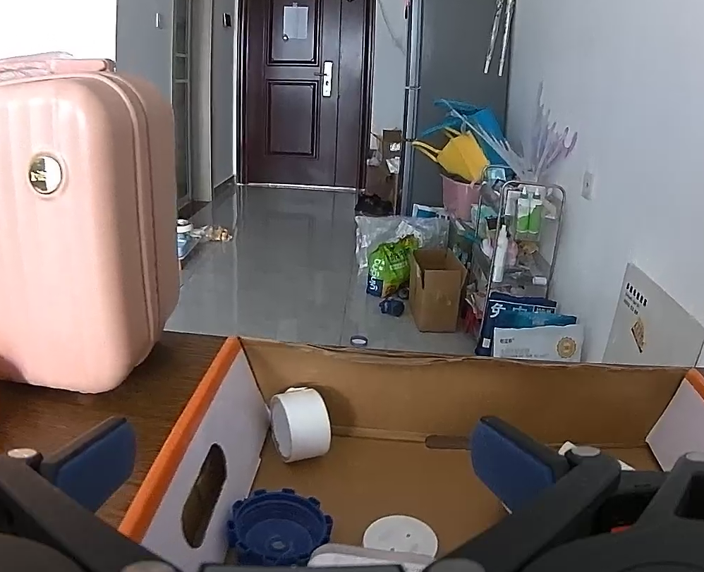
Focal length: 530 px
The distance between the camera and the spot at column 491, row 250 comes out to 6.5 ft.
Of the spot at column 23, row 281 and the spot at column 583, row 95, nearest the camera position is the spot at column 23, row 281.
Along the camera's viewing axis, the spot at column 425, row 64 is 8.7 ft out.
